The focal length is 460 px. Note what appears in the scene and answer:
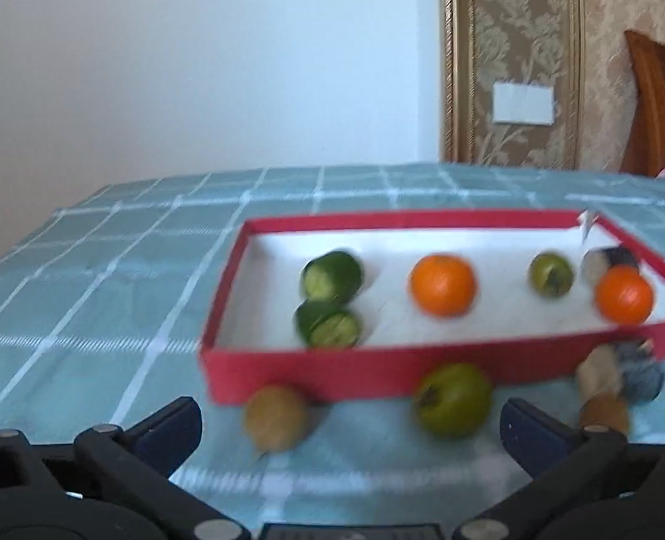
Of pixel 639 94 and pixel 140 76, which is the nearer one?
pixel 140 76

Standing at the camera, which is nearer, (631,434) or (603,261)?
(631,434)

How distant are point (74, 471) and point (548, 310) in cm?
28.5

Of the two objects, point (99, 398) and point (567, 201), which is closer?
point (99, 398)

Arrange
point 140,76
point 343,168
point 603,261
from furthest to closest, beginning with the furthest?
point 140,76 > point 343,168 > point 603,261

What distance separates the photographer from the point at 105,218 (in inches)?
20.47

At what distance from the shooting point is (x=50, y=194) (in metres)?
0.796

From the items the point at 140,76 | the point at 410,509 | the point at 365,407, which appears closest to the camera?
the point at 410,509

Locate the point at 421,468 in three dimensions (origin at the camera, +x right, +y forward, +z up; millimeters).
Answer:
(36, 173, -82)

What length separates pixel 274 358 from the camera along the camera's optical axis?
0.640ft

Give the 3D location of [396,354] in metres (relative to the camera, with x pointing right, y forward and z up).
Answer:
(0.028, 0.195, -0.037)

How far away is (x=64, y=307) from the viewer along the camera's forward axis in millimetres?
311

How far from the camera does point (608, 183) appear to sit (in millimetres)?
618

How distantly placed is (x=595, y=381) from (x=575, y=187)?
0.492 metres

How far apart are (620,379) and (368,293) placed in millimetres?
174

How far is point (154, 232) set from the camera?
0.453 meters

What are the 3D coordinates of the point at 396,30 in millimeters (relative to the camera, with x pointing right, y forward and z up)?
(129, 856, 504)

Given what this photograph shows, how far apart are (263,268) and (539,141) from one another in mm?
849

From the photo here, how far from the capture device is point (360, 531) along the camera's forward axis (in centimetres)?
5.9

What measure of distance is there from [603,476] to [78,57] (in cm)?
95.8

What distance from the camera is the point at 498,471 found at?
0.166m

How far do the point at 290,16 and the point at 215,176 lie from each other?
0.385m

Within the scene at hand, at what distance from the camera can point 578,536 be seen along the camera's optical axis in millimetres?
51
